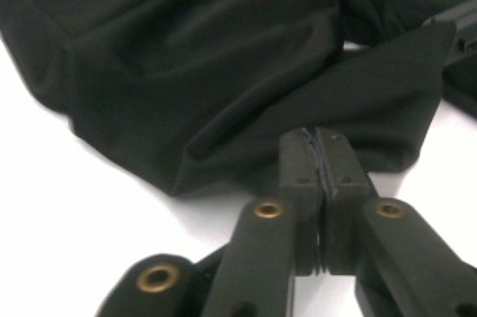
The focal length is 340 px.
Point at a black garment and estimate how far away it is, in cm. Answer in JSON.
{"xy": [175, 45], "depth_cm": 19.3}
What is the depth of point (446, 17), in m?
0.191
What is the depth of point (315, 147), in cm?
9.9
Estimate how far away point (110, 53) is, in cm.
17.0
